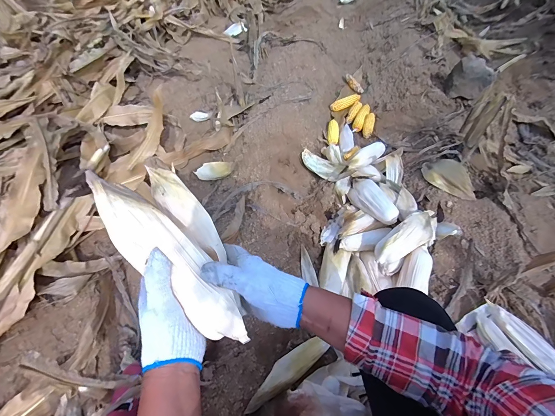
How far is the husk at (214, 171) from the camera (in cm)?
111.9
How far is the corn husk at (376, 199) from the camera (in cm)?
96.3
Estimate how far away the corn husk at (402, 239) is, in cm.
85.5
